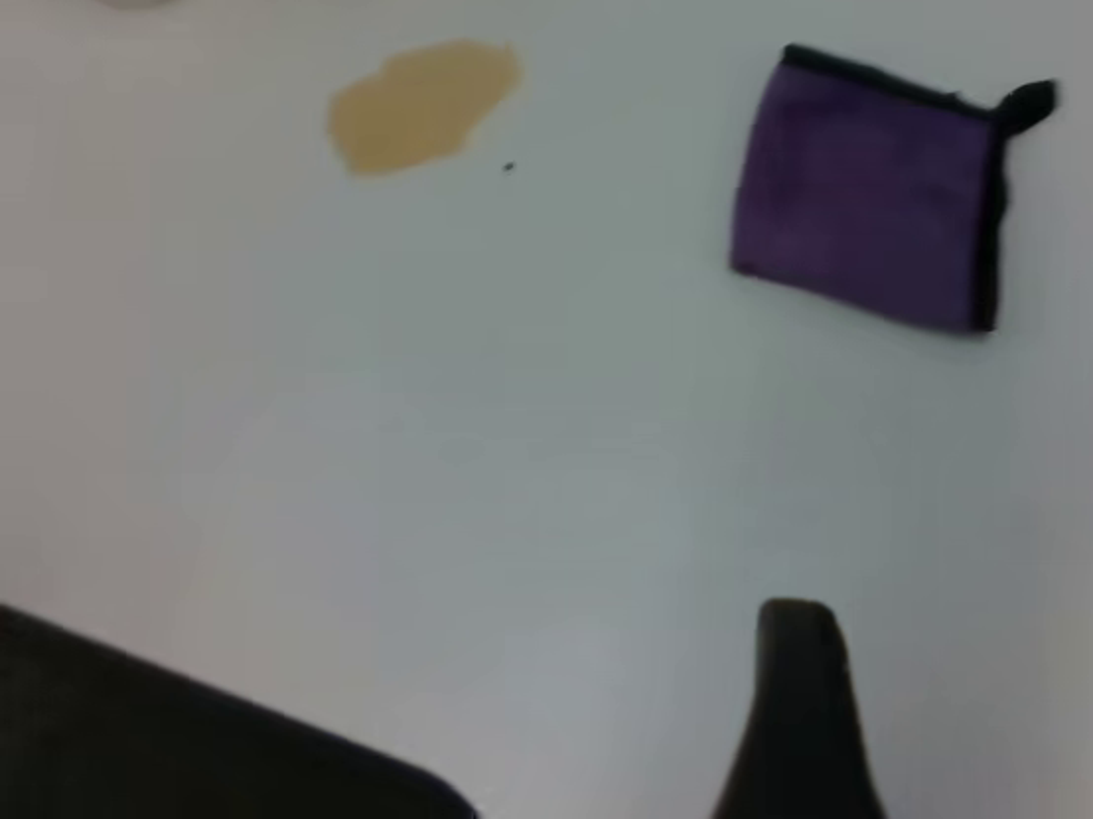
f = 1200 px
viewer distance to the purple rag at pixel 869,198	504 mm
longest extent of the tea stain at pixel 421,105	88 mm
